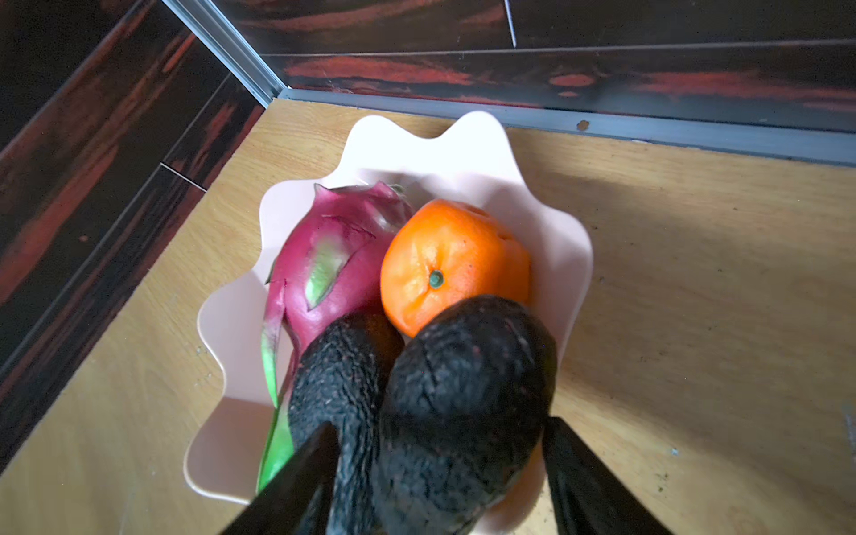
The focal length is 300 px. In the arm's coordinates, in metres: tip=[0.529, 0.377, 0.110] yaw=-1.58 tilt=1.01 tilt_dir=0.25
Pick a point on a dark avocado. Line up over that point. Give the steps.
Dark avocado: at (471, 387)
Where the gripper would land: (432, 436)
Offset right in the picture ≈ 0.016 m
Offset up in the picture ≈ 0.012 m
Picture right, in the arm's axes = (cos(yaw), sin(yaw)) = (cos(-1.58), sin(-1.58)) = (-0.009, -1.000)
Picture up, in the arm's axes = (-sin(yaw), cos(yaw)) = (1.000, -0.009)
Move = offset right * picture right + offset up * picture up = 0.016 * (-0.009, -1.000) + 0.012 * (1.000, -0.009) = (0.012, -0.016) m
Goal = tip + move = (0.529, 0.377) + (0.012, -0.016) = (0.541, 0.361) m
Length of the move = sqrt(0.012^2 + (-0.016)^2) = 0.02000 m
Already lined up (within 0.02 m)? 0.02000 >= 0.02, so no
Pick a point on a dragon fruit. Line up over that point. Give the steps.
Dragon fruit: at (325, 272)
Where the gripper would land: (432, 436)
Offset right in the picture ≈ -0.062 m
Offset up in the picture ≈ 0.069 m
Picture right, in the arm's axes = (cos(yaw), sin(yaw)) = (cos(-1.58), sin(-1.58)) = (-0.009, -1.000)
Picture up, in the arm's axes = (-sin(yaw), cos(yaw)) = (1.000, -0.009)
Move = offset right * picture right + offset up * picture up = -0.062 * (-0.009, -1.000) + 0.069 * (1.000, -0.009) = (0.070, 0.061) m
Goal = tip + move = (0.529, 0.377) + (0.070, 0.061) = (0.599, 0.438) m
Length of the move = sqrt(0.070^2 + 0.061^2) = 0.093 m
Already lined up (within 0.02 m)? 0.093 >= 0.02, so no
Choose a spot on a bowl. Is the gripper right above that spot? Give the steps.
Bowl: at (462, 166)
Where the gripper would land: (432, 436)
Offset right in the picture ≈ 0.004 m
Offset up in the picture ≈ 0.147 m
Picture right, in the arm's axes = (cos(yaw), sin(yaw)) = (cos(-1.58), sin(-1.58)) = (-0.009, -1.000)
Picture up, in the arm's axes = (-sin(yaw), cos(yaw)) = (1.000, -0.009)
Move = offset right * picture right + offset up * picture up = 0.004 * (-0.009, -1.000) + 0.147 * (1.000, -0.009) = (0.147, -0.005) m
Goal = tip + move = (0.529, 0.377) + (0.147, -0.005) = (0.676, 0.372) m
Length of the move = sqrt(0.147^2 + (-0.005)^2) = 0.147 m
Lined up (within 0.02 m)? 0.147 >= 0.02, so no
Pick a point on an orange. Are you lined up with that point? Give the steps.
Orange: at (456, 257)
Where the gripper would land: (432, 436)
Offset right in the picture ≈ 0.008 m
Offset up in the picture ≈ 0.061 m
Picture right, in the arm's axes = (cos(yaw), sin(yaw)) = (cos(-1.58), sin(-1.58)) = (-0.009, -1.000)
Picture up, in the arm's axes = (-sin(yaw), cos(yaw)) = (1.000, -0.009)
Move = offset right * picture right + offset up * picture up = 0.008 * (-0.009, -1.000) + 0.061 * (1.000, -0.009) = (0.061, -0.009) m
Goal = tip + move = (0.529, 0.377) + (0.061, -0.009) = (0.590, 0.368) m
Length of the move = sqrt(0.061^2 + (-0.009)^2) = 0.062 m
Lined up (within 0.02 m)? 0.062 >= 0.02, so no
